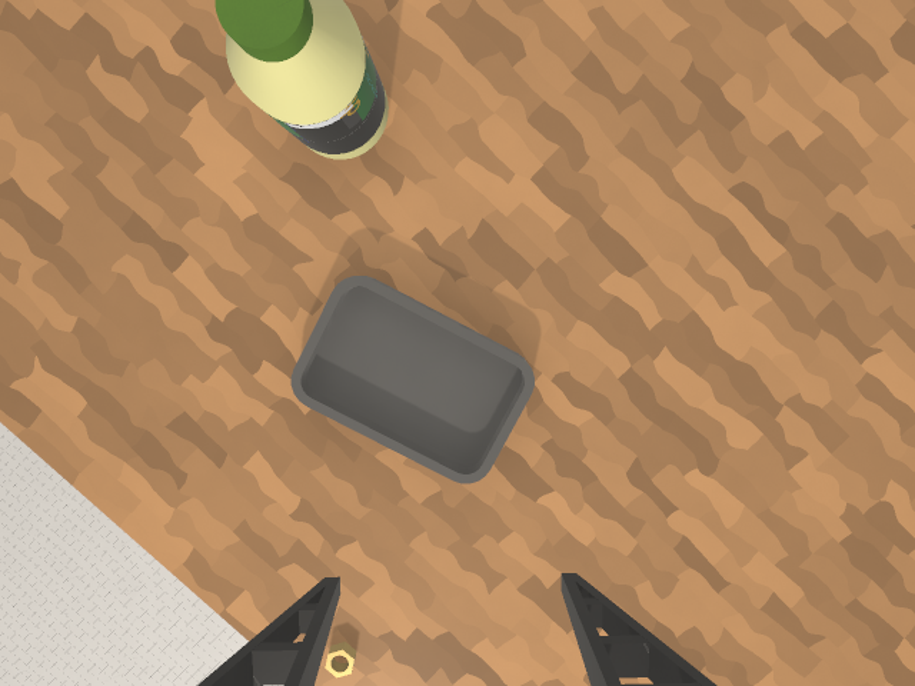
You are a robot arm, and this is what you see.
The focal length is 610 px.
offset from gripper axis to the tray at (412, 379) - 0.021 meters to the left and 0.020 meters up
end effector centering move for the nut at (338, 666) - 0.067 meters to the left and 0.157 meters down
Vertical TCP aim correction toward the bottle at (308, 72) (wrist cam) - up
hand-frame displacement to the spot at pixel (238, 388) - 0.123 meters to the left, 0.014 meters up and 0.192 meters forward
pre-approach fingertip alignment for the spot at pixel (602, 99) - 0.085 meters to the right and 0.175 meters up
